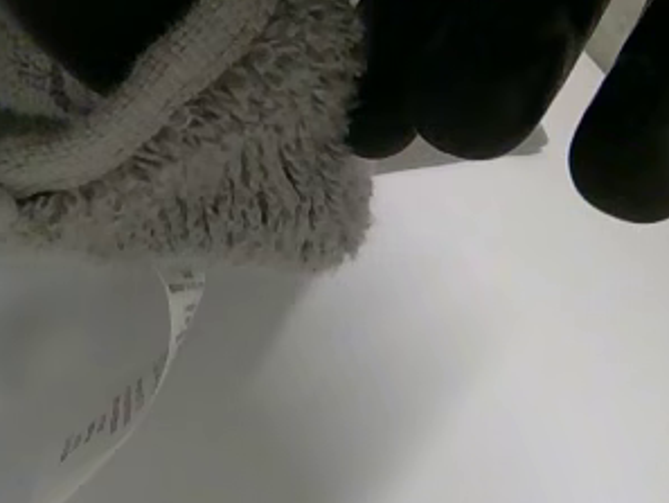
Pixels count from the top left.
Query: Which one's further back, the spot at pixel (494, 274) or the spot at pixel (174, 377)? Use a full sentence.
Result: In this photo, of the spot at pixel (494, 274) and the spot at pixel (174, 377), the more distant one is the spot at pixel (494, 274).
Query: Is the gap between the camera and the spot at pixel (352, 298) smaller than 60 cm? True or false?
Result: True.
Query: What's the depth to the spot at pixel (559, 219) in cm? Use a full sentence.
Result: The camera depth at the spot at pixel (559, 219) is 40.8 cm.
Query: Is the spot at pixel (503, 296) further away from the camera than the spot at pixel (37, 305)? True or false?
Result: True.
